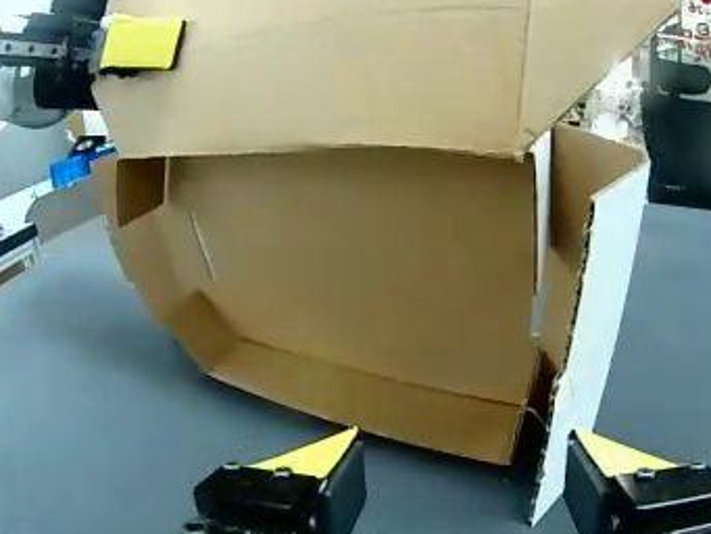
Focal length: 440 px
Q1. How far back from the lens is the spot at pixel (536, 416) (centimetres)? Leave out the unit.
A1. 18.9

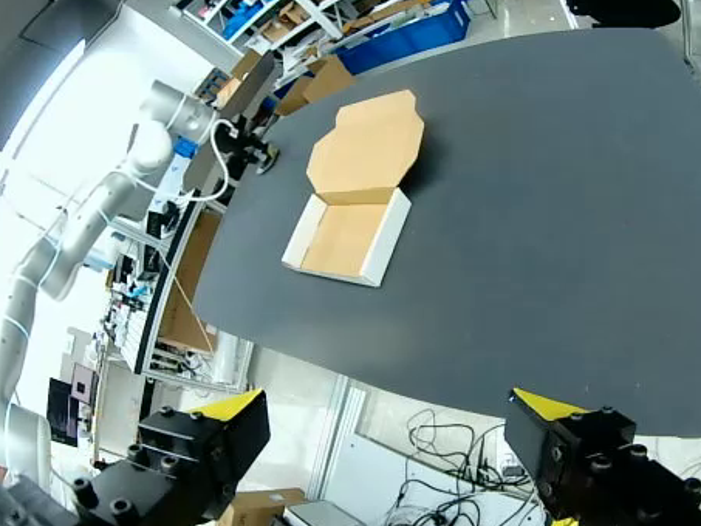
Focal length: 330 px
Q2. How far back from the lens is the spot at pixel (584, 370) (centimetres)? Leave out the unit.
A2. 24.4

